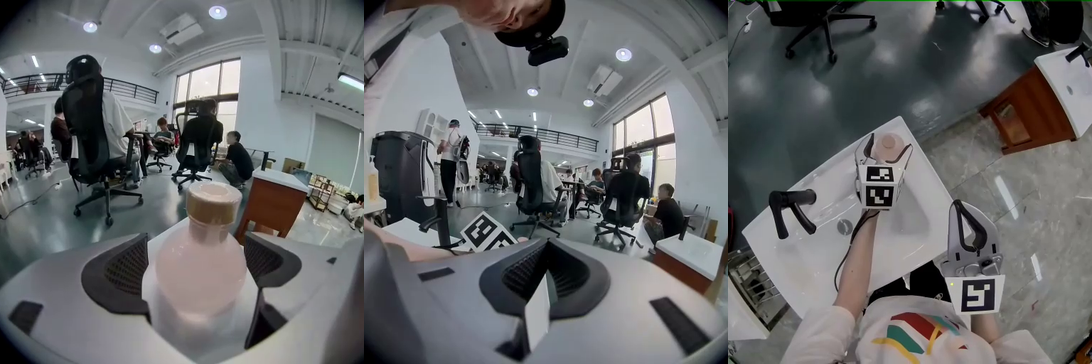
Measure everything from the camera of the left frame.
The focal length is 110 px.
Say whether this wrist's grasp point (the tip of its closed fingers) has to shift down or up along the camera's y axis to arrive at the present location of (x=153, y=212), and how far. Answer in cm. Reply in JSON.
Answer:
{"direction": "down", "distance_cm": 22.9}

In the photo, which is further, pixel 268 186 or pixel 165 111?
pixel 165 111

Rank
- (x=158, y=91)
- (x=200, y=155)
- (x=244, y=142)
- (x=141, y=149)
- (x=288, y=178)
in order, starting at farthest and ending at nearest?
(x=158, y=91)
(x=244, y=142)
(x=141, y=149)
(x=200, y=155)
(x=288, y=178)

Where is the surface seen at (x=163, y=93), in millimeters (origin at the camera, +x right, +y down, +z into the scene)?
(-1219, -4966, 5087)

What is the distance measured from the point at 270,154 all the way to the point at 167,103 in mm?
5467

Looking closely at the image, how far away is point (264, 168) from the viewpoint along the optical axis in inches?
31.71

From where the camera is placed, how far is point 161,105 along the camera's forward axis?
5.317 meters

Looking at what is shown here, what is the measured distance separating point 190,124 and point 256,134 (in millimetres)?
2711

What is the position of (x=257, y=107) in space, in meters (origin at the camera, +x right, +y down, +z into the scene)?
(2.247, -2.362, 2.393)

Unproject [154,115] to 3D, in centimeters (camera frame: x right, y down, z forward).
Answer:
(-178.4, -397.5, 588.0)

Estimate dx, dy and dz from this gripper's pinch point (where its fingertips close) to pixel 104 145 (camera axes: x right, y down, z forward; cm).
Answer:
(-54.9, -29.3, 52.7)

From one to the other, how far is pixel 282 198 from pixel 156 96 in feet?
24.176

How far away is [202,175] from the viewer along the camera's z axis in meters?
2.171

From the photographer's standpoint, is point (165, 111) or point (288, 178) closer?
point (288, 178)

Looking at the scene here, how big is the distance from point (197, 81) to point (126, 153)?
5470mm

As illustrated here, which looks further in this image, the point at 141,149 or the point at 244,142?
the point at 244,142

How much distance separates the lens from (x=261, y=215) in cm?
66.4

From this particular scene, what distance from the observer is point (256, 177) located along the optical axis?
25.32 inches

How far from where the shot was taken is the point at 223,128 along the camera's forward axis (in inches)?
48.49

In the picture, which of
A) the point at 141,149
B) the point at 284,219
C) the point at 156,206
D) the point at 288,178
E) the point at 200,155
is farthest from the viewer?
the point at 141,149

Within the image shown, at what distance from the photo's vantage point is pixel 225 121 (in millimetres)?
3555

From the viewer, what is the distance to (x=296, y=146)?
189.2cm

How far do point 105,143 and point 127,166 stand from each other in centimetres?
26.2

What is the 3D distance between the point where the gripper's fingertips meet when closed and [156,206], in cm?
103.3

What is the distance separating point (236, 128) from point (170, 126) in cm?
215.7

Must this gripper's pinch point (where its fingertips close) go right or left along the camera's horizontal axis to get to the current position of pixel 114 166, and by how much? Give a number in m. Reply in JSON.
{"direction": "left", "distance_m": 0.552}

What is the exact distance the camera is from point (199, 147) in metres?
1.300
